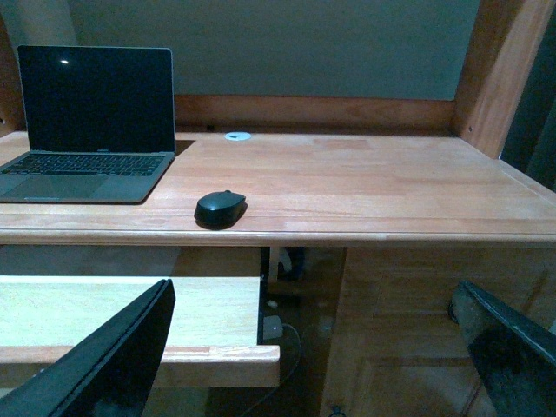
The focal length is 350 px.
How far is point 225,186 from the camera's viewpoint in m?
0.596

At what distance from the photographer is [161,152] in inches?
27.89

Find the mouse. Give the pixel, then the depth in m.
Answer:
(220, 208), 0.462 m

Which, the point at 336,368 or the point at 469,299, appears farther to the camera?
the point at 336,368

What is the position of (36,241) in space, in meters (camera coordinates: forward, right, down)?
(0.466, -0.328, 0.039)

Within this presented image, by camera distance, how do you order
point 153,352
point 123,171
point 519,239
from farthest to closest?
point 123,171 → point 519,239 → point 153,352

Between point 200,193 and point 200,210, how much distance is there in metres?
0.111

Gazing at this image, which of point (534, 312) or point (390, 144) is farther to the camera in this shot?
point (390, 144)

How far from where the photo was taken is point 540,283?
0.524m

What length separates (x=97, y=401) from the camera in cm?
6.6

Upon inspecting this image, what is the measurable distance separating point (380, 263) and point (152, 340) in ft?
1.499

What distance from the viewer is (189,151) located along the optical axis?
73.3cm

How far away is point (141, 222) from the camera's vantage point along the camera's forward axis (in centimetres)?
48.6

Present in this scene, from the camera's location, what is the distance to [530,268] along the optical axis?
509 millimetres

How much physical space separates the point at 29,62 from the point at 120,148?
0.223m

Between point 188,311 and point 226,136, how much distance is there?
48.3 cm

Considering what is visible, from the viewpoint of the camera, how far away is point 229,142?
783mm

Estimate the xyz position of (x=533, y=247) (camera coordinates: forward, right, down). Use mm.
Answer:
(476, 355, 48)

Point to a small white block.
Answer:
(272, 327)
